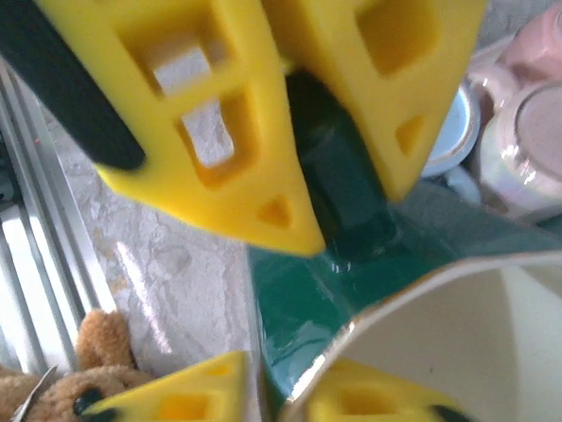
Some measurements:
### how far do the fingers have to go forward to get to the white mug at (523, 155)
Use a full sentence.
Along the tool axis, the white mug at (523, 155) sits beyond the tool tip by 160 millimeters.

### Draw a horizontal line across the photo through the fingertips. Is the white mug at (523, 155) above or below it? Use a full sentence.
In the photo, the white mug at (523, 155) is above the fingertips.

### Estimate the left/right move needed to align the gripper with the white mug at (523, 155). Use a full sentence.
The arm's lateral step to align the jaws with the white mug at (523, 155) is 160 millimeters to the right.

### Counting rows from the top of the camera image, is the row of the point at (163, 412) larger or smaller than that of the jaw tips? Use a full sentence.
The row number is larger for the point at (163, 412).

